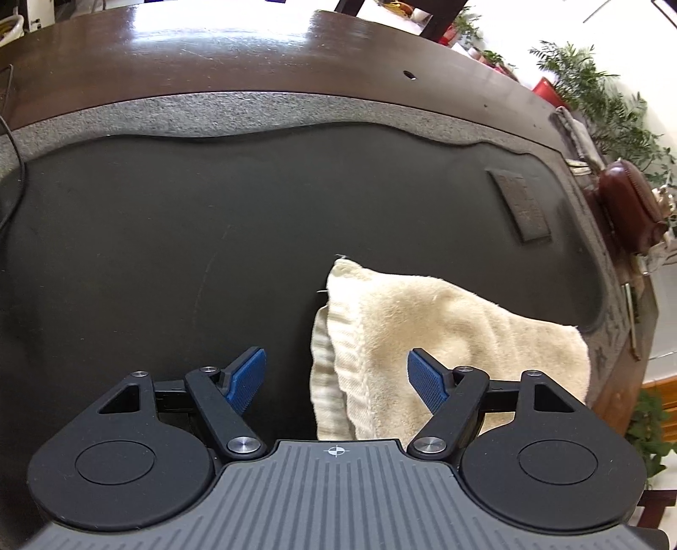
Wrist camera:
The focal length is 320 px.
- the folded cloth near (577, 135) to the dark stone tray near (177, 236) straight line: 94.3cm.
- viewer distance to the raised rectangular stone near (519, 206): 33.1cm.
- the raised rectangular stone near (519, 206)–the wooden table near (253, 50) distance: 34.3cm.
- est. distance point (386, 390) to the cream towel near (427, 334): 5.4cm.
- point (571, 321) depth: 30.9cm.
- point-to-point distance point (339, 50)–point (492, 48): 293.7cm.
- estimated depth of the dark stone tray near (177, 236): 16.7cm.
